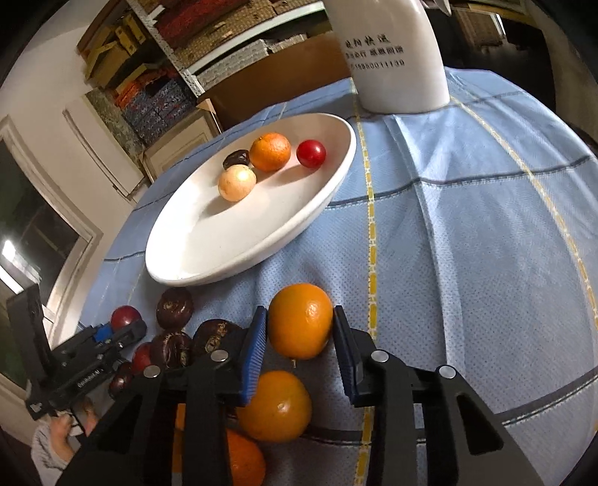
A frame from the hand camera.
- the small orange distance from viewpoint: 10.5 centimetres
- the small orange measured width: 3.1 centimetres
